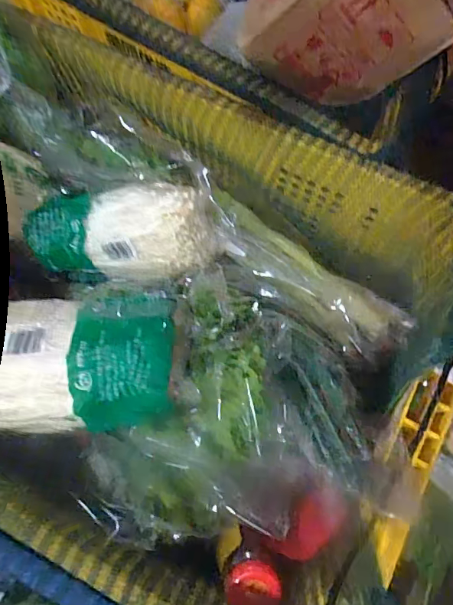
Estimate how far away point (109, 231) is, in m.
0.430
